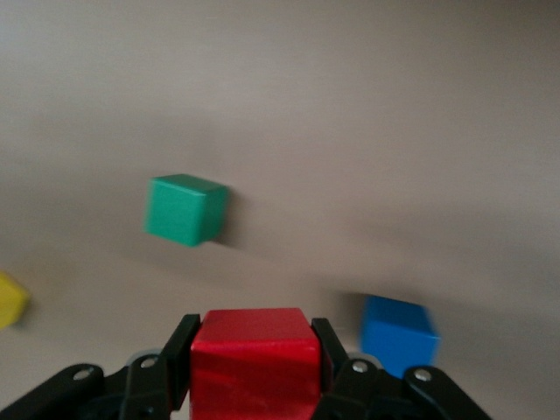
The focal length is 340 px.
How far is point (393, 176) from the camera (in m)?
0.280
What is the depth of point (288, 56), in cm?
28.3
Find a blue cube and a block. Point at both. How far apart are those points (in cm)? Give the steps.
Blue cube: at (399, 334), depth ≈ 25.1 cm
Block: at (255, 358), depth ≈ 13.2 cm
Gap in the image plane ≈ 10.3 cm
Depth gap = 25.1 - 13.2 = 11.9 cm
Total distance = sqrt(gap in the image plane^2 + depth gap^2) = sqrt(10.3^2 + 11.9^2) = 15.7 cm
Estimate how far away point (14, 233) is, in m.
0.387
